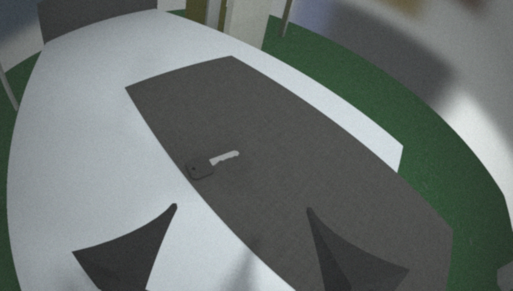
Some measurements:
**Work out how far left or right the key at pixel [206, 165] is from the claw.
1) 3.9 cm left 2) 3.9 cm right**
1) 3.9 cm left

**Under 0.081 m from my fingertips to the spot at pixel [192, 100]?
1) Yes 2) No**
2) No

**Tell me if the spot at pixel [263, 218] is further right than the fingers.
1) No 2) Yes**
2) Yes

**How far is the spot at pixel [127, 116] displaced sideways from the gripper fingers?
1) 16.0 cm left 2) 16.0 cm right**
1) 16.0 cm left

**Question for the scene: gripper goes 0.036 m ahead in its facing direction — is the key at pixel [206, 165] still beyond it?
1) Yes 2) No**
1) Yes

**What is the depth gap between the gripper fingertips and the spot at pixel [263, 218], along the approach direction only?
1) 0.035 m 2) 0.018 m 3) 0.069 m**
1) 0.035 m

